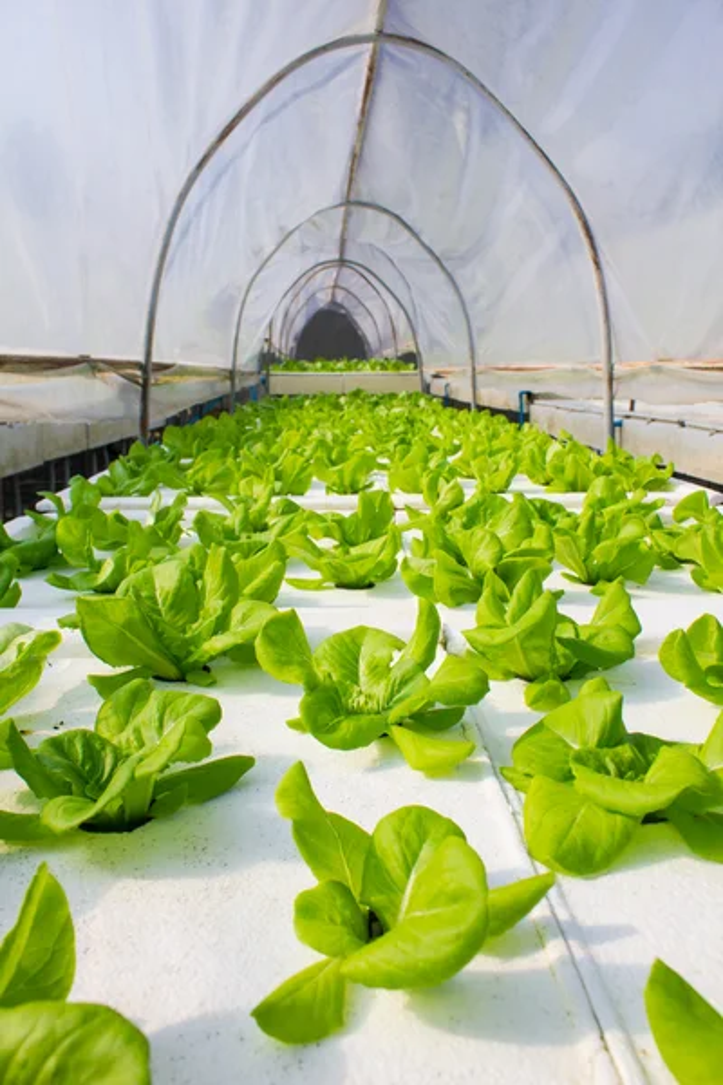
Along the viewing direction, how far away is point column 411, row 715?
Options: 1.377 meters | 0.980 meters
0.980 meters
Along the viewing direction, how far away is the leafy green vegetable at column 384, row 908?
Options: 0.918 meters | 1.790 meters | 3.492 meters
0.918 meters
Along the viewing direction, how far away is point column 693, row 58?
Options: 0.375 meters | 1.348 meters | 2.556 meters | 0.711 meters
1.348 meters
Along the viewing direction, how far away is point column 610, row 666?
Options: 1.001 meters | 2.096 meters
1.001 meters
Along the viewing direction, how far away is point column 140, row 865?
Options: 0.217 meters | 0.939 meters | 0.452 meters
0.939 meters
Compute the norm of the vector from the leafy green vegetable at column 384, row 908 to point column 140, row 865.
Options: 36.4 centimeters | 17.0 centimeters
17.0 centimeters
